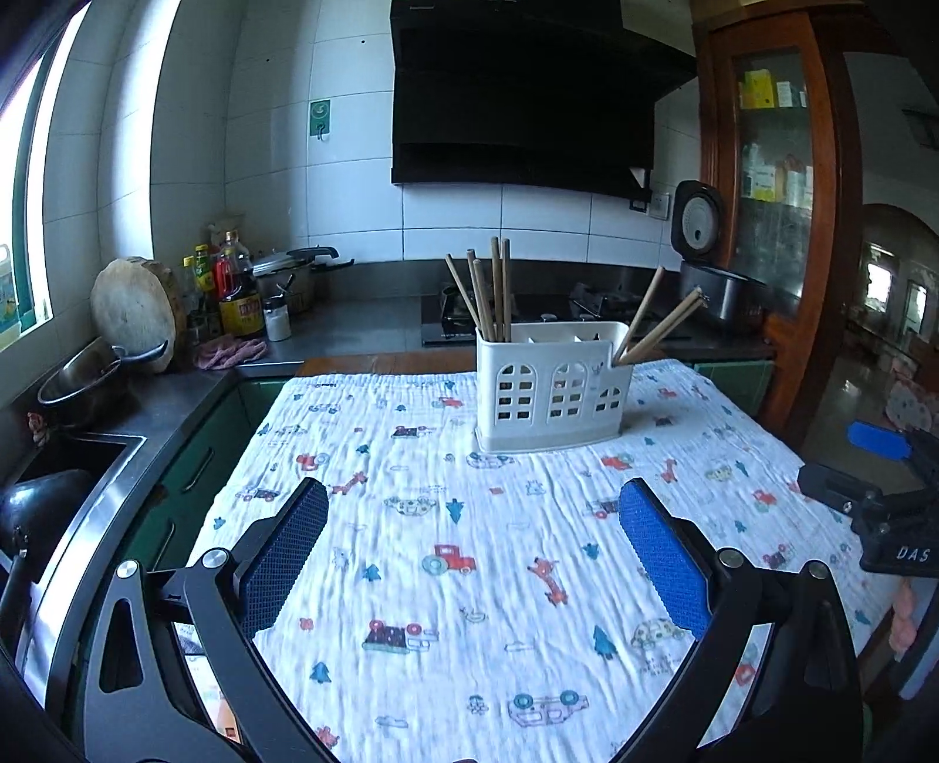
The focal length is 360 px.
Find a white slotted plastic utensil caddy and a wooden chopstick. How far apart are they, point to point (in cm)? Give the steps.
White slotted plastic utensil caddy: pixel (549, 390), depth ≈ 40.6 cm
Wooden chopstick: pixel (617, 358), depth ≈ 43.6 cm
Gap across the image ≈ 10.5 cm
Depth gap = 43.6 - 40.6 = 3.0 cm
Straight-line distance = √(gap across the image² + depth gap²) = √(10.5² + 3.0²) = 10.9 cm
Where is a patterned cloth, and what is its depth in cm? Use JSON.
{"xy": [474, 605], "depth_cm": 25.2}
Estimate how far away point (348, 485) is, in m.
0.381
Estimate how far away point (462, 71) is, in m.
0.812
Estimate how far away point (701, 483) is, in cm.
36.5
